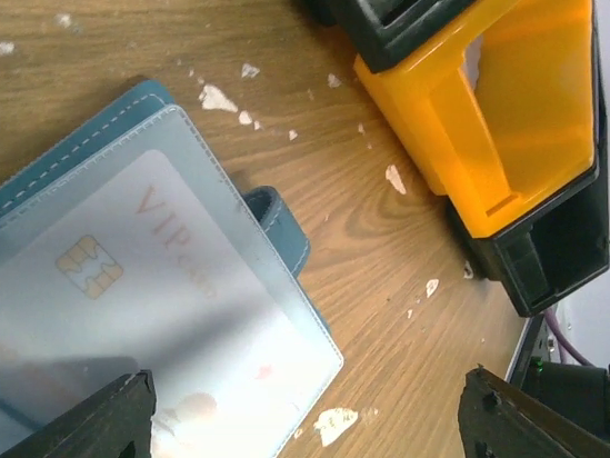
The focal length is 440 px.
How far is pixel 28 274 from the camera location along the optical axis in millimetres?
77

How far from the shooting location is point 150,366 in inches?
3.71

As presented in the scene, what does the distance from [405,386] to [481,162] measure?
114mm

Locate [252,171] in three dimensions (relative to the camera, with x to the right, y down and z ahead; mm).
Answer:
(-17, -18, 139)

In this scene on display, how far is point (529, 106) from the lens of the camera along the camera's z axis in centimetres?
24.7

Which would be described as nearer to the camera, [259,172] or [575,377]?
[259,172]

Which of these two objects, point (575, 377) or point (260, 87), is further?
point (575, 377)

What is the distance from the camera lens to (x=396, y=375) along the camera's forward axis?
0.209 m

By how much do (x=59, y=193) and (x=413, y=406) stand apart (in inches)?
7.93

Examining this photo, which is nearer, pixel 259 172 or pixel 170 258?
pixel 170 258

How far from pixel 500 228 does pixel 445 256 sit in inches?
1.82

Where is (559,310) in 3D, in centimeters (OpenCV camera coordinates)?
(35.0, 11.2, 59.4)

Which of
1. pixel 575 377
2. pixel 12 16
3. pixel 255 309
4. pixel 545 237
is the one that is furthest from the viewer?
pixel 575 377

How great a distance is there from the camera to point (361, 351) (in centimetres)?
18.5

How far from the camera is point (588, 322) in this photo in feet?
2.116

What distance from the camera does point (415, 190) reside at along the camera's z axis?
0.237 metres

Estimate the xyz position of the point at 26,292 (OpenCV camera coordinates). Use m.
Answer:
(-0.050, 0.012, 0.077)

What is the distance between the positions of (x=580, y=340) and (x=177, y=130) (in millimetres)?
748

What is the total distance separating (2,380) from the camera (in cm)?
7.5

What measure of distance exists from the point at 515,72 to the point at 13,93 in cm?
26.6

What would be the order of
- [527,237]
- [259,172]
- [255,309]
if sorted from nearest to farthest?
[255,309] < [259,172] < [527,237]

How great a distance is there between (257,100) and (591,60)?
8.33 inches

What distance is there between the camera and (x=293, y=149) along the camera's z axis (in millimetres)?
156
